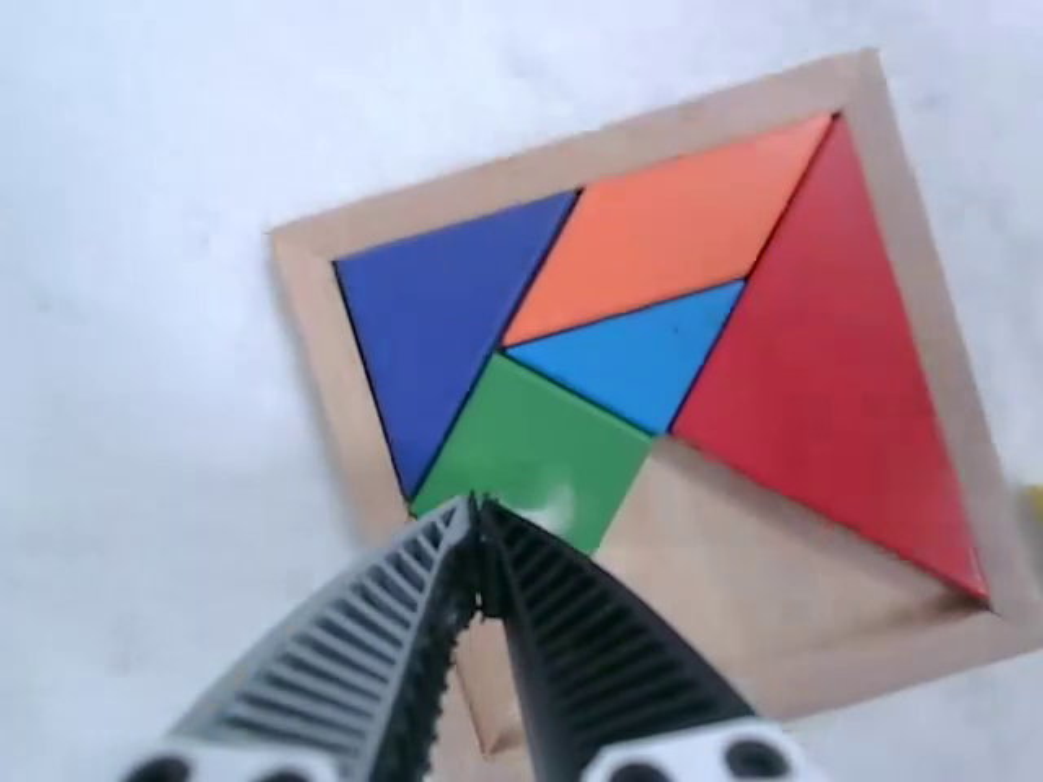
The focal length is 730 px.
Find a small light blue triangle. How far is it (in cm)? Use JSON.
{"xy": [629, 357], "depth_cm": 14.4}
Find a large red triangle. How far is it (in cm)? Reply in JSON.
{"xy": [822, 357], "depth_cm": 14.5}
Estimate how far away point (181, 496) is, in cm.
15.5
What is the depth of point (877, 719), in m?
0.151
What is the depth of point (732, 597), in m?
0.152
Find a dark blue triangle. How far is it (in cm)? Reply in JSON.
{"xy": [432, 318], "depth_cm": 14.5}
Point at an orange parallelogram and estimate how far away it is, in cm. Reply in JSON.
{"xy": [678, 227], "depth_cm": 14.5}
